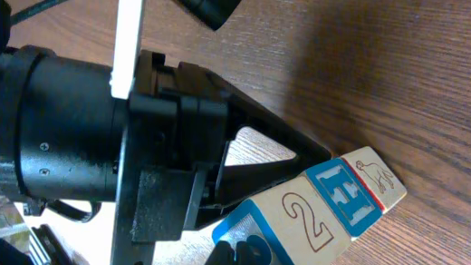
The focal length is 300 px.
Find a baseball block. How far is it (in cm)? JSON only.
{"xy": [300, 221], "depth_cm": 10.3}
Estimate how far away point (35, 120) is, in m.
0.093
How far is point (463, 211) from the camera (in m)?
0.132
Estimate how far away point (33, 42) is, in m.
0.454
